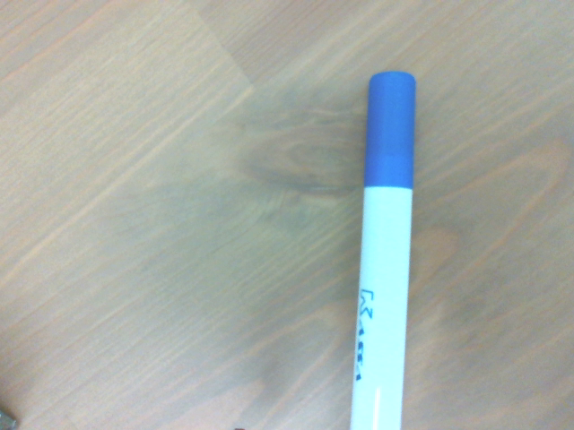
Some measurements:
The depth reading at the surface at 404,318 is 0.167 m.
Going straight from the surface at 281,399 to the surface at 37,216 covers 0.102 m.
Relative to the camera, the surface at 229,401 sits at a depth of 0.178 m.
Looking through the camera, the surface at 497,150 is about 0.180 m away.
